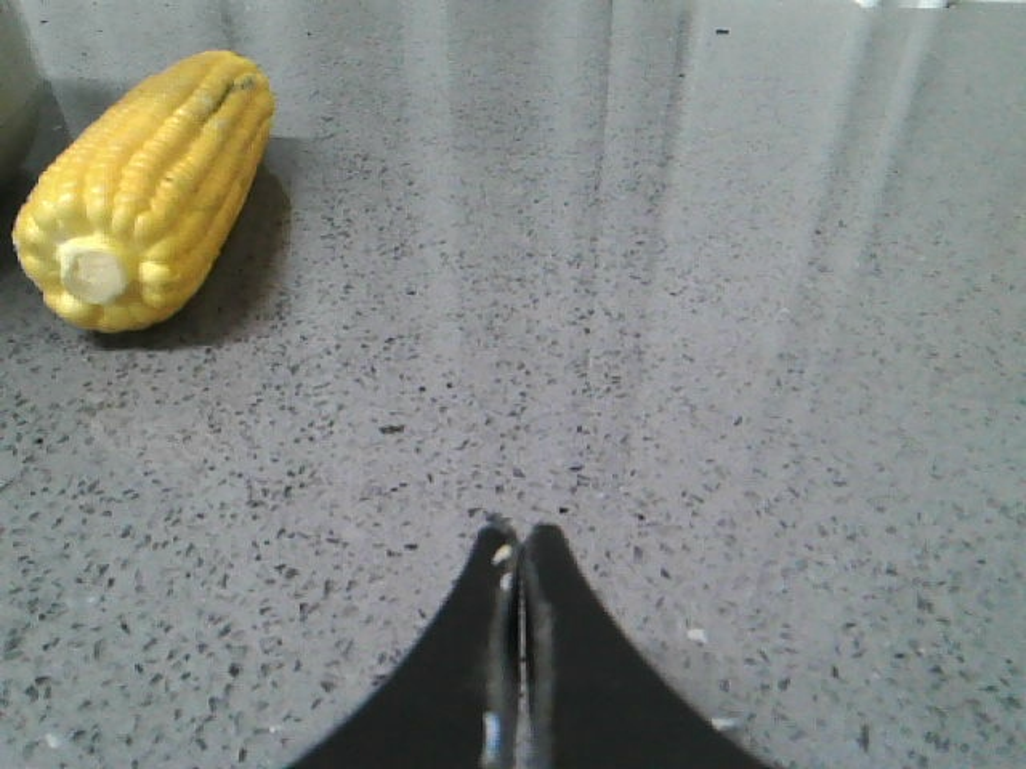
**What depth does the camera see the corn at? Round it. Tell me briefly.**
In this image, the depth of the corn is roughly 20 centimetres.

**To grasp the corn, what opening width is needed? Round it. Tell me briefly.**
A gripper closing on the corn needs an opening of about 5 centimetres.

